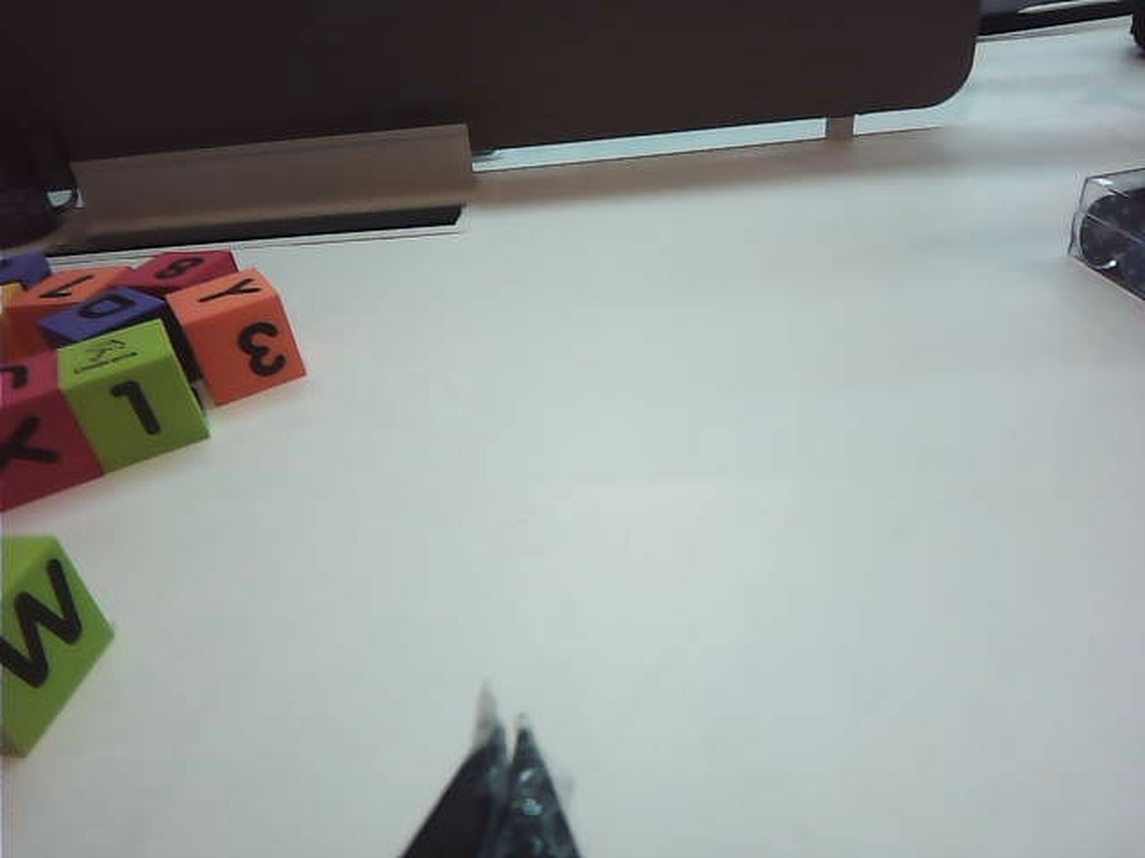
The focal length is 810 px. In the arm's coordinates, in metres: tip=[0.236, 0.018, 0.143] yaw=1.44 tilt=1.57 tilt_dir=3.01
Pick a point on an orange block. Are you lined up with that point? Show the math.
Orange block: pixel (233, 317)
Where the gripper would land if it went straight down: below the image
Offset right in the image: about -0.190 m
Offset up in the image: about 0.324 m
Image right, in the arm's axes = (cos(yaw), sin(yaw)) = (cos(1.44), sin(1.44)) = (0.130, 0.991)
Image up, in the arm's axes = (-sin(yaw), cos(yaw)) = (-0.991, 0.130)
Move = offset right * image right + offset up * image up = -0.190 * (0.130, 0.991) + 0.324 * (-0.991, 0.130) = (-0.346, -0.146) m
Target = tip + move = (0.236, 0.018) + (-0.346, -0.146) = (-0.110, -0.128) m
Length of the move = sqrt((-0.346)^2 + (-0.146)^2) = 0.376 m
Lined up (within 0.02 m)? 0.376 >= 0.02, so no
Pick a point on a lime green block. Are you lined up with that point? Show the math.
Lime green block: pixel (54, 630)
Where the gripper would land if it went straight down: below the image
Offset right in the image: about -0.183 m
Offset up in the image: about 0.129 m
Image right, in the arm's axes = (cos(yaw), sin(yaw)) = (cos(1.44), sin(1.44)) = (0.130, 0.991)
Image up, in the arm's axes = (-sin(yaw), cos(yaw)) = (-0.991, 0.130)
Move = offset right * image right + offset up * image up = -0.183 * (0.130, 0.991) + 0.129 * (-0.991, 0.130) = (-0.152, -0.165) m
Target = tip + move = (0.236, 0.018) + (-0.152, -0.165) = (0.084, -0.147) m
Length of the move = sqrt((-0.152)^2 + (-0.165)^2) = 0.224 m
Lined up (within 0.02 m)? 0.224 >= 0.02, so no
